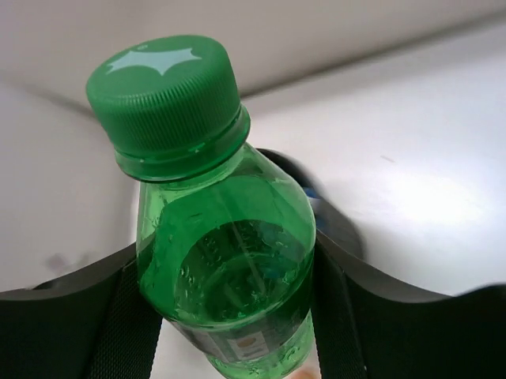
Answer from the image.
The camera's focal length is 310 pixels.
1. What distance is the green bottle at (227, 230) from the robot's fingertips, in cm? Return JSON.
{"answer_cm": 6.7}
